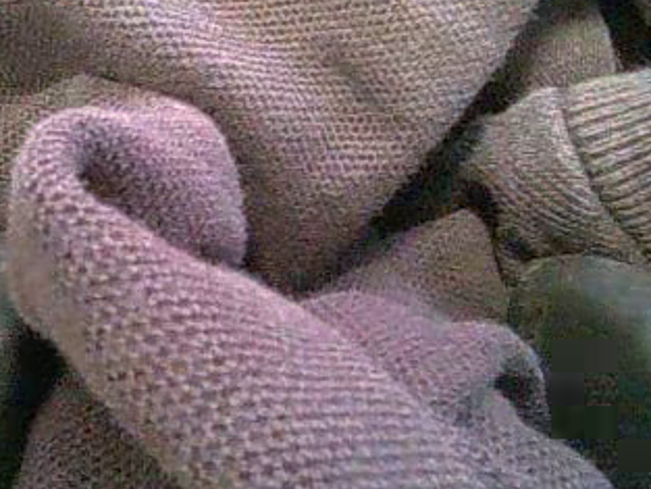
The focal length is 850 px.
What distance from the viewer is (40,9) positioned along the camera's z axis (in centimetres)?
7.7

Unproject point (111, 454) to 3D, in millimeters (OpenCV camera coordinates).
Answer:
(-17, 16, 65)

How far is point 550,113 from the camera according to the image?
3.70 inches

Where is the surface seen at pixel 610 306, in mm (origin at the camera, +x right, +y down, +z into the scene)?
(26, 6, 81)

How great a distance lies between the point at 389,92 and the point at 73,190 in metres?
0.038

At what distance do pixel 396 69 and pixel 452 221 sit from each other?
2.3cm

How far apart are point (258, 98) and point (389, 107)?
1.5cm

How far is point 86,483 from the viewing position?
0.064m

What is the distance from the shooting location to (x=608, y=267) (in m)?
0.084

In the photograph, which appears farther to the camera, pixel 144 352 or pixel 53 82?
pixel 53 82

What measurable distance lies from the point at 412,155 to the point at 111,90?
33mm

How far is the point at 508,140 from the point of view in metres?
0.096

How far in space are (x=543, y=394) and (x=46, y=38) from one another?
0.059 metres

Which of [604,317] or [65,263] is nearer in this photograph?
[65,263]

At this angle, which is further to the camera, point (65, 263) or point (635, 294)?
point (635, 294)

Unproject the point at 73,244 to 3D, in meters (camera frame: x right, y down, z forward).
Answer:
(-0.018, 0.000, 0.059)

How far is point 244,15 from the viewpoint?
0.081 m

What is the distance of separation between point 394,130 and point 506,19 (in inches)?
0.68

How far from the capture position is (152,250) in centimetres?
6.0

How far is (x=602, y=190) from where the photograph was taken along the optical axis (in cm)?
9.1

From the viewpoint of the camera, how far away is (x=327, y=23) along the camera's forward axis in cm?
8.1
